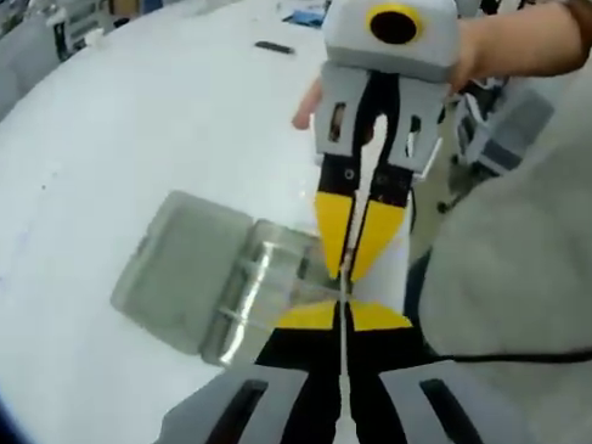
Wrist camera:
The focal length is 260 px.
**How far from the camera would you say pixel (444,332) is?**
~212mm

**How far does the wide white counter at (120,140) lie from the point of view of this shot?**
~367mm

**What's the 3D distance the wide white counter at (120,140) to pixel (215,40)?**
~451mm

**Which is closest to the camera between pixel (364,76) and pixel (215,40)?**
pixel (364,76)

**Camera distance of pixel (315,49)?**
~630mm

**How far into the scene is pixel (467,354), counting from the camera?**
~168mm

